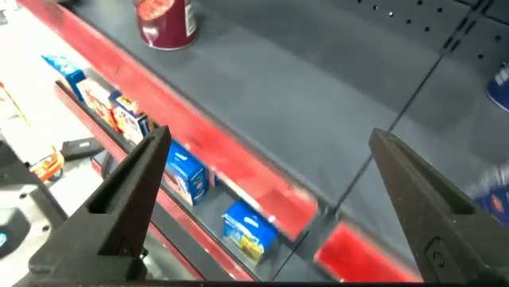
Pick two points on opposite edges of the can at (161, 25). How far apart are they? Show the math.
Actual size ≈ 6.1 cm
Endpoints: (137, 25), (196, 25)
Size in the image = 196 − 137 = 59 px
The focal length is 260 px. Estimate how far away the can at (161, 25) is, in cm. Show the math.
Distance from the camera = focal length × actual size / size in the image = 260 × 6.1 / 59 = 26.9 cm
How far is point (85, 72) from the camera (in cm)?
71.9
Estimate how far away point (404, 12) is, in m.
0.342
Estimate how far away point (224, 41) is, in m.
0.307
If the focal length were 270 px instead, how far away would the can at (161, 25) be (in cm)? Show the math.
Distance from the camera = focal length × actual size / size in the image = 270 × 6.1 / 59 = 27.9 cm
